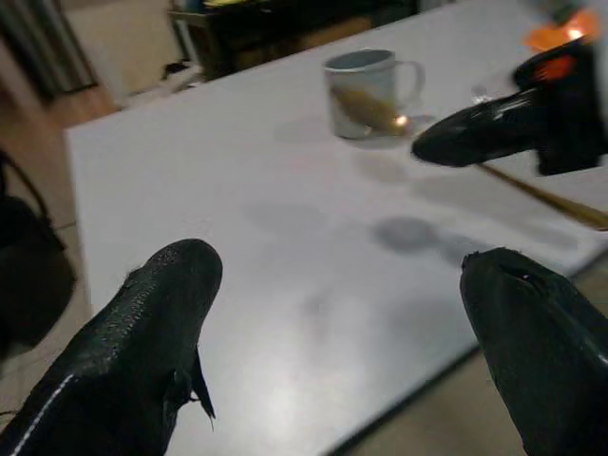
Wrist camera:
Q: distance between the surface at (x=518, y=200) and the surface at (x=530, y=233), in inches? Estimated: 1.6 in.
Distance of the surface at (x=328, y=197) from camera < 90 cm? yes
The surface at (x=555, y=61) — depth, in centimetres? 18.5 cm, roughly.
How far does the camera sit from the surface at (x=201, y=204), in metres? I'd estimate 0.375 m.
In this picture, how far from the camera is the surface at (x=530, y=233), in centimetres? The surface at (x=530, y=233) sits about 27.4 cm away.
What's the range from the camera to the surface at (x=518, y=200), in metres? Around 0.304 m.
